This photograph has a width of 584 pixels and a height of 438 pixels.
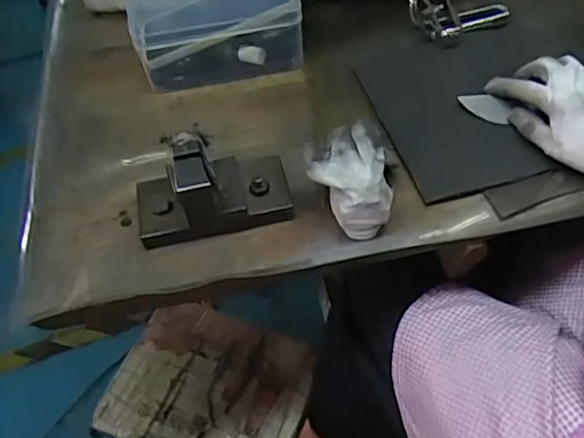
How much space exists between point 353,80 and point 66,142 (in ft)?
1.010

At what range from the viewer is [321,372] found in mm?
834

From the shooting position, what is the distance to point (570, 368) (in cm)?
47.2

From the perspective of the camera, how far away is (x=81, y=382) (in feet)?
4.225

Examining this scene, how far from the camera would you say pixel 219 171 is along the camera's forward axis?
520 mm

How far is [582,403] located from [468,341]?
0.367ft

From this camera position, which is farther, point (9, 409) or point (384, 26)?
point (9, 409)

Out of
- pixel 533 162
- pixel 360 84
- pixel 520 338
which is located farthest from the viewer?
pixel 533 162

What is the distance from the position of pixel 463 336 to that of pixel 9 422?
107.6cm

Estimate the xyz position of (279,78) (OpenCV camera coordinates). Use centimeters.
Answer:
(-1.3, -15.6, 64.8)

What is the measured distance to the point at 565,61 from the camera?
0.544m

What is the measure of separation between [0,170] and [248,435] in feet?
3.296

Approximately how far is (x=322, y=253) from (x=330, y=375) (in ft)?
1.298

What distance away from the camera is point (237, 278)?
0.494 meters

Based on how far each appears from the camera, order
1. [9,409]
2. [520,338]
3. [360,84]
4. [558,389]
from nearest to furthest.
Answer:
[558,389], [520,338], [360,84], [9,409]

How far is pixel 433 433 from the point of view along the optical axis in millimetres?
532

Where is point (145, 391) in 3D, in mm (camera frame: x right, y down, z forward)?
(-205, 242, 844)

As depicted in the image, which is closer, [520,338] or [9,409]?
[520,338]

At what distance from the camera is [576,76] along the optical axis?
0.525 meters

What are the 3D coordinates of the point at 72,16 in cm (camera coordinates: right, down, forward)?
(-27.0, -24.9, 72.7)

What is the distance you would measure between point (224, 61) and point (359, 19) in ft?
0.618

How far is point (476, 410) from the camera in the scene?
19.19 inches

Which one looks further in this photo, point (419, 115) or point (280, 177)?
point (419, 115)
